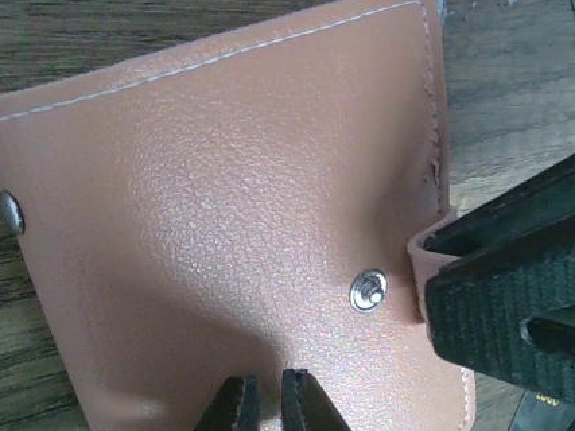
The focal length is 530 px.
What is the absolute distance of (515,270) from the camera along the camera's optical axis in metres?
0.075

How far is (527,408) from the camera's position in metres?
0.177

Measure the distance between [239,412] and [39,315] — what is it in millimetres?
40

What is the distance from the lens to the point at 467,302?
0.265 feet

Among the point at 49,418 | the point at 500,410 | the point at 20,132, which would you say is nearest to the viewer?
the point at 20,132

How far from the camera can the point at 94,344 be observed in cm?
8.1

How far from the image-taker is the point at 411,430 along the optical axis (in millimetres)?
117

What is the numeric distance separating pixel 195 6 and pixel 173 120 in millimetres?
30

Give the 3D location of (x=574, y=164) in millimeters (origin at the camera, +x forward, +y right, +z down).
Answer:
(92, 49, -9)

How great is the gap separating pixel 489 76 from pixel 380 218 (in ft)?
0.208

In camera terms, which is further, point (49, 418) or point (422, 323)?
point (422, 323)

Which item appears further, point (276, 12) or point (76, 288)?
point (276, 12)

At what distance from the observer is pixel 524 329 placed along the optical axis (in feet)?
0.259

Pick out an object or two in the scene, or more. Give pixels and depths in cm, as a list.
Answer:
- brown holder [236,195]: 8.4 cm

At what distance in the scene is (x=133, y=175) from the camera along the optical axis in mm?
75

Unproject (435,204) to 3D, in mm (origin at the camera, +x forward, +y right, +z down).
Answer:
(109, 30, -2)

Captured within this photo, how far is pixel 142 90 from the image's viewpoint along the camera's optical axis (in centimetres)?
7.4

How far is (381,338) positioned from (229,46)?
0.211ft
